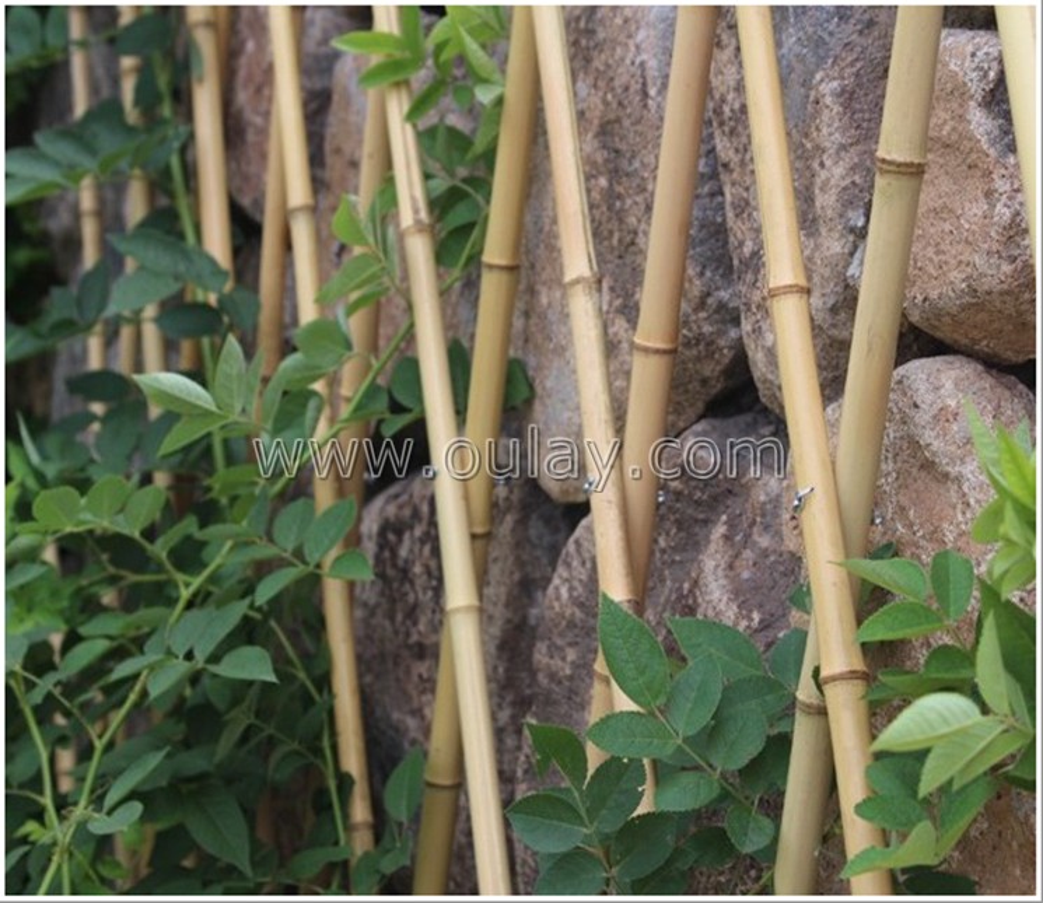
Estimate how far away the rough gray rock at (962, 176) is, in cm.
152.7
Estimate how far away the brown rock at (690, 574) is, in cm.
169.4
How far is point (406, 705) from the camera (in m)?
1.89
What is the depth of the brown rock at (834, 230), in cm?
160.6
